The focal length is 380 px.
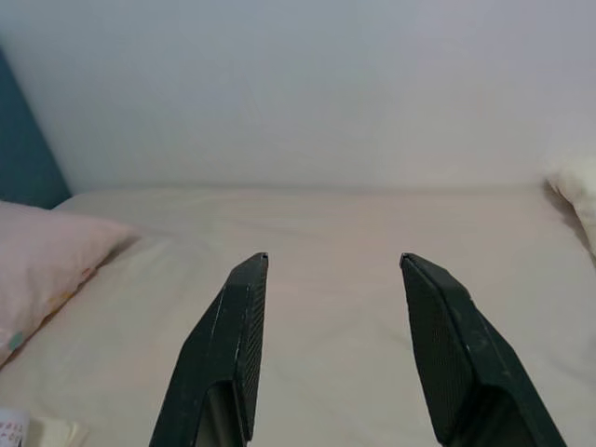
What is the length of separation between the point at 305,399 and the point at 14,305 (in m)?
0.478

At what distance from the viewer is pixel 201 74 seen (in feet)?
2.761

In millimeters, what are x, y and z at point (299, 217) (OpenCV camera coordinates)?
(3, -2, 819)

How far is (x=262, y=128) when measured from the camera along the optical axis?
34.32 inches

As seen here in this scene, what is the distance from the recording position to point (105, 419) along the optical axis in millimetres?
471

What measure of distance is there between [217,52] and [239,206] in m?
0.340

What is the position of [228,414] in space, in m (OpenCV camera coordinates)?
(-0.013, 0.036, 0.069)

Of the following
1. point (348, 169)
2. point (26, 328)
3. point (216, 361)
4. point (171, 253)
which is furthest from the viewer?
point (348, 169)

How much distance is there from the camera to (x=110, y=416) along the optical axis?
47.4 cm

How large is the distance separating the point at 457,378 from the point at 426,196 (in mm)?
815

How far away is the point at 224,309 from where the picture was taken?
7.8cm

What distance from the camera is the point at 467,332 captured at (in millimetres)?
73

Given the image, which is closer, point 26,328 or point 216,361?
point 216,361

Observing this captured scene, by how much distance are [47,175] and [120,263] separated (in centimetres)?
43.3

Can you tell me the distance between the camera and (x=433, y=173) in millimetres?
851

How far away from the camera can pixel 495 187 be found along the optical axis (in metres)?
0.838

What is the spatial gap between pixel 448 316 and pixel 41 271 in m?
0.731

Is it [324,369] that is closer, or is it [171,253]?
[324,369]

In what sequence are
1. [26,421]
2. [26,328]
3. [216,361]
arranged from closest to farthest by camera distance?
[216,361] < [26,421] < [26,328]

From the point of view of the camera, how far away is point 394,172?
86.7cm

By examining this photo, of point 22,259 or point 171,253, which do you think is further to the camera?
point 171,253

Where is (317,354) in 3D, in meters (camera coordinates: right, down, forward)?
(0.027, 0.190, 0.524)

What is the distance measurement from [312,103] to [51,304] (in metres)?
0.631
